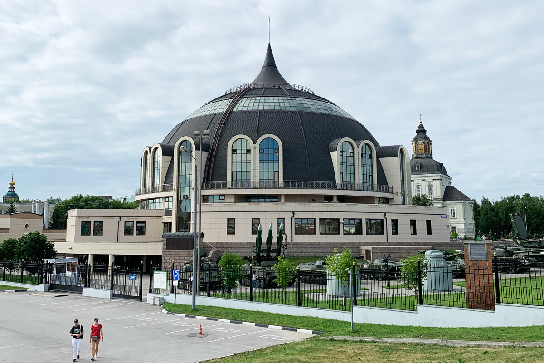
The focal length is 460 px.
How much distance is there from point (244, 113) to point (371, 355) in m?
44.2

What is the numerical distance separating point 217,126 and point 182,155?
209 inches

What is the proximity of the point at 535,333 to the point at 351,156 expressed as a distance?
133ft

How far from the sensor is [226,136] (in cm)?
5203

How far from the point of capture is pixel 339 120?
56.6 meters

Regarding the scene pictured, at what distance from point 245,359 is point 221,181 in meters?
37.1

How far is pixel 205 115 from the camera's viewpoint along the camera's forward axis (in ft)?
186

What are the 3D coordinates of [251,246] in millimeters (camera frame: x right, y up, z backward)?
(-1956, -6309, -44344)

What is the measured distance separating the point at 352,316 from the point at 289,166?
34.5m

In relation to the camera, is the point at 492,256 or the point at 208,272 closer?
the point at 492,256

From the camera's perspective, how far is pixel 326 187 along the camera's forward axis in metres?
49.7

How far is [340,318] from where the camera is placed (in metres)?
19.1

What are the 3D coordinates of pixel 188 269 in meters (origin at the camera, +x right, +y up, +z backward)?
(-5.62, -5.92, -30.70)

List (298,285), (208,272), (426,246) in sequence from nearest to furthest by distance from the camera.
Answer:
1. (298,285)
2. (208,272)
3. (426,246)

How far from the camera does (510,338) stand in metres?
12.2

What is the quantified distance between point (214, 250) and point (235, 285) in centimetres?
1833

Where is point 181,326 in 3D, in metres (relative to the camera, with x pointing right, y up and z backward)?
(-3.89, -6.21, -19.67)

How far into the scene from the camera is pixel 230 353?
14578 mm

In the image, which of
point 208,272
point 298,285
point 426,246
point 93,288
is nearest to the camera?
point 298,285

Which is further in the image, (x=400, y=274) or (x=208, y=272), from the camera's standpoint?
(x=208, y=272)

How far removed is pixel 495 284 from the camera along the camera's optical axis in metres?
16.6

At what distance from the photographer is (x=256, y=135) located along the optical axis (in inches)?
2007

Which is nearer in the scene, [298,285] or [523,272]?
[298,285]
